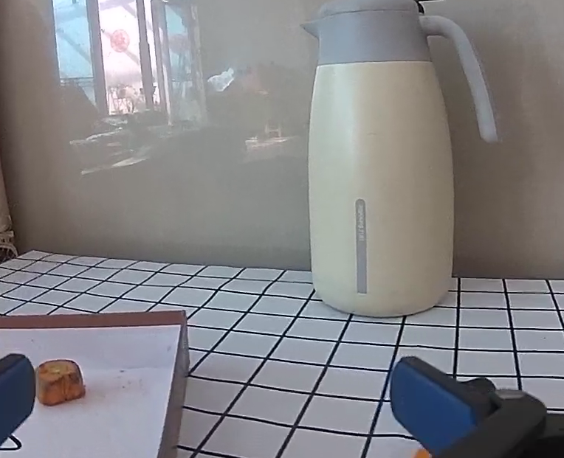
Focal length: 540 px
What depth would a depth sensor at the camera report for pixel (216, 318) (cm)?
47.5 cm
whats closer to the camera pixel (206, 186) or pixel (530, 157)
pixel (530, 157)
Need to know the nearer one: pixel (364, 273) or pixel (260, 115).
pixel (364, 273)
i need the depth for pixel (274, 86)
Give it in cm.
58.4 cm
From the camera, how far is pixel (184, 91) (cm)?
61.9 cm
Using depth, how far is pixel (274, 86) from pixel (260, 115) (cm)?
3.5 cm
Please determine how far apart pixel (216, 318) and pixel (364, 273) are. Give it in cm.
13.4 cm
